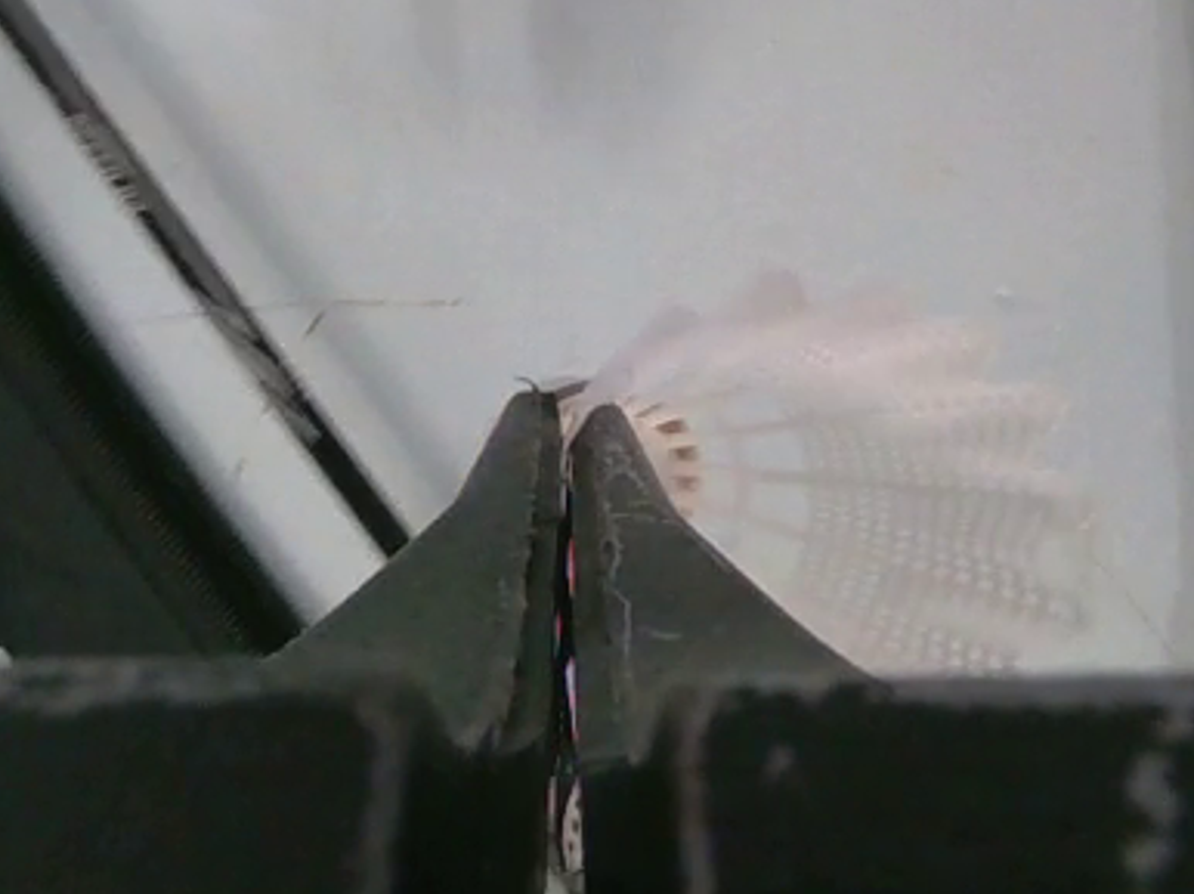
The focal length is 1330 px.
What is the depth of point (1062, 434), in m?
0.218
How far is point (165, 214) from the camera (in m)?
0.226
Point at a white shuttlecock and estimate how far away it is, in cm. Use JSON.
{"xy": [839, 440], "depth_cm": 22.7}
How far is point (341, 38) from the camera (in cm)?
22.6
